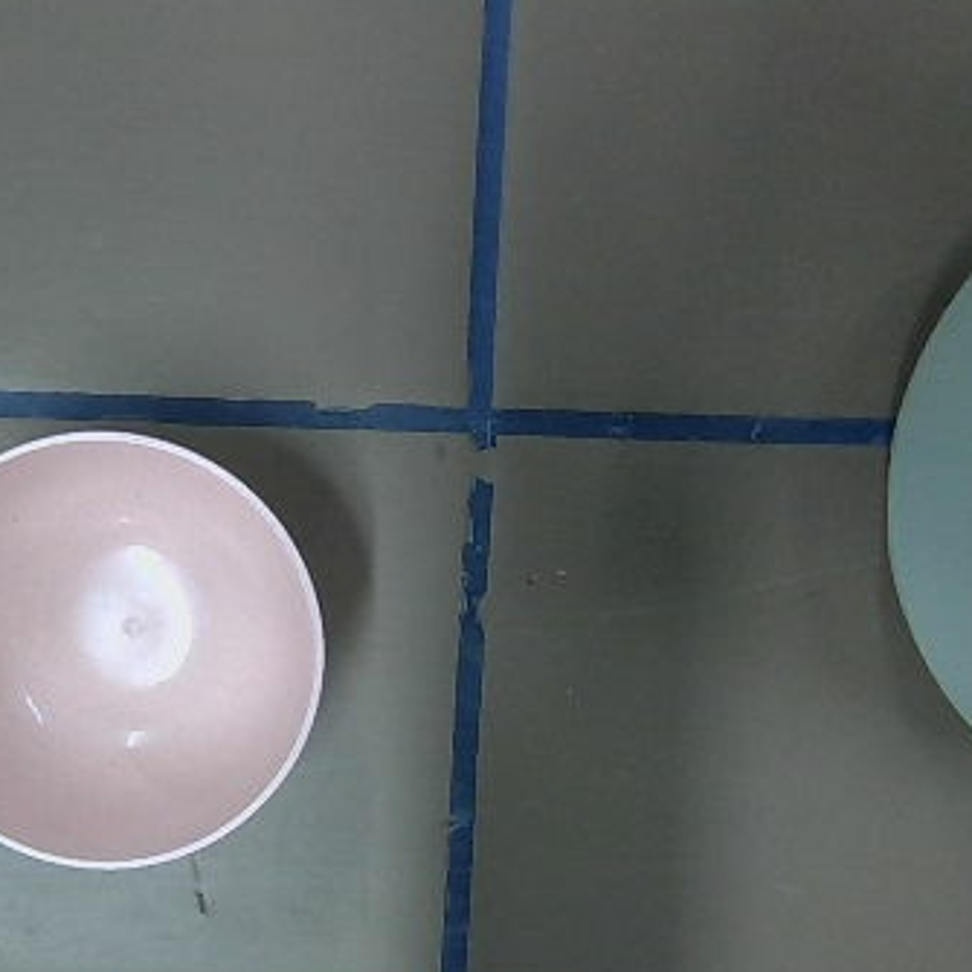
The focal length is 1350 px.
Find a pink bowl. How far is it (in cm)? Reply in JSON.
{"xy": [100, 631], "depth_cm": 50.7}
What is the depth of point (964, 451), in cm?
43.2
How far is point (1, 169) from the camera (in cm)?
48.9
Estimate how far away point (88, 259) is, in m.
0.494
